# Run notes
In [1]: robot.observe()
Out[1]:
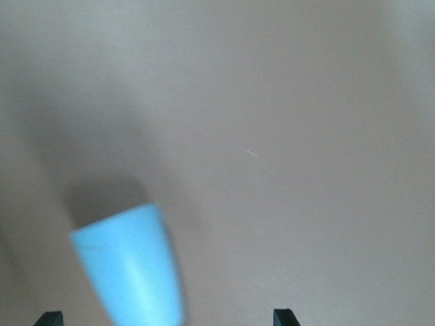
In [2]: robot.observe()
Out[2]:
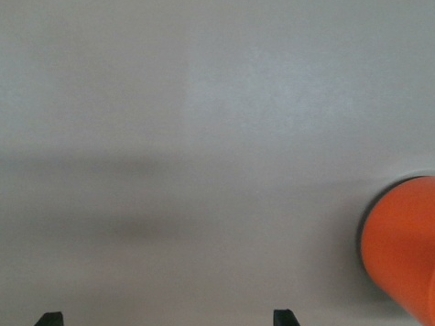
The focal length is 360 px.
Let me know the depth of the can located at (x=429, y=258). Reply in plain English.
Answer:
Depth: 0.361 metres.
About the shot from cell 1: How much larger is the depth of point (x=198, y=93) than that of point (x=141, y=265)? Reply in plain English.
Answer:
Around 0.073 metres deeper.
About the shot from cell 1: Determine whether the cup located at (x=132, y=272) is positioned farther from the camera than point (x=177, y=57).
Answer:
No.
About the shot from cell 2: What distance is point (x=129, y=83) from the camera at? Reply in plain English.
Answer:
Roughly 0.486 metres.
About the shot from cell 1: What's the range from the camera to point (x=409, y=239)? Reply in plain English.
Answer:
Point (x=409, y=239) sits about 0.355 metres away.
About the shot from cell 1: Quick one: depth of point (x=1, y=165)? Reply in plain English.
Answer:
Somewhere near 0.333 metres.
